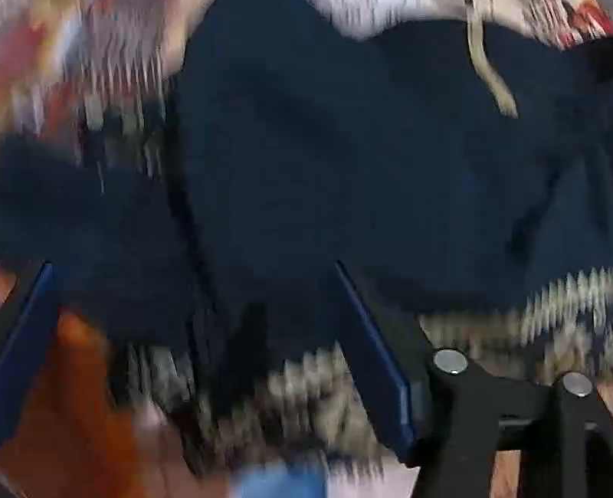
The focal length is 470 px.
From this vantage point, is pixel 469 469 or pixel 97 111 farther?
pixel 97 111

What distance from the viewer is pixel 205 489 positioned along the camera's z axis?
0.22 meters

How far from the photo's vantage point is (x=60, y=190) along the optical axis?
0.16 meters

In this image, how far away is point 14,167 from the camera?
0.15 meters

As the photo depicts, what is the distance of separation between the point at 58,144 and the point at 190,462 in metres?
0.17

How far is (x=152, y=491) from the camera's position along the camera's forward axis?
0.21 metres

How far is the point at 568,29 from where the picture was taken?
1.385ft

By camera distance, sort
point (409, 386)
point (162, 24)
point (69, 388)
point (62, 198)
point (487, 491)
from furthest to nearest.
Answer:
1. point (162, 24)
2. point (69, 388)
3. point (62, 198)
4. point (409, 386)
5. point (487, 491)

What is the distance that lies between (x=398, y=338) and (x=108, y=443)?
0.619 ft

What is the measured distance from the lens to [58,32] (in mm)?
214

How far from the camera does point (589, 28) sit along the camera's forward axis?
444 millimetres

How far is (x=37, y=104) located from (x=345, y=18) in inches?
7.44

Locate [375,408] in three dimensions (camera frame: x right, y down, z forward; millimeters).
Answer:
(15, 32, 89)

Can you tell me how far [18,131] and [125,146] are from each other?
2.06 inches

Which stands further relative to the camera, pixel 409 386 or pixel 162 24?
pixel 162 24

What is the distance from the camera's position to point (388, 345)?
90mm

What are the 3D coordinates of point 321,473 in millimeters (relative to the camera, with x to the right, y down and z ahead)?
(13, 111, 215)

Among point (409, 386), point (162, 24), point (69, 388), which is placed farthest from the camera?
point (162, 24)

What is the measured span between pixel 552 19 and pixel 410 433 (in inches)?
18.35

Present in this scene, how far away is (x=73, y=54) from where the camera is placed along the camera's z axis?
0.22 meters

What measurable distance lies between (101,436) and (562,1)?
579 mm

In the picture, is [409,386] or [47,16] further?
[47,16]

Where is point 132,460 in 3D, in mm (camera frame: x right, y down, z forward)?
(-82, 115, 218)
